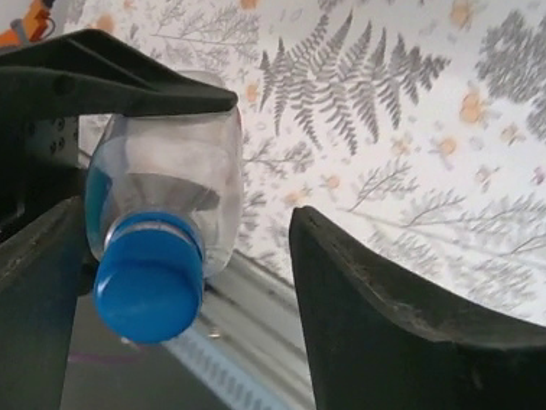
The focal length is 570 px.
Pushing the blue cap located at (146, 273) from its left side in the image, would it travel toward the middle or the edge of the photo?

the middle

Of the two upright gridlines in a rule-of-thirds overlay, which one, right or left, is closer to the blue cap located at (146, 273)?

left

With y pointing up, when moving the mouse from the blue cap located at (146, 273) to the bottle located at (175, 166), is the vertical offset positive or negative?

positive

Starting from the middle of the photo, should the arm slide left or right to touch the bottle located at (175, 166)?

left

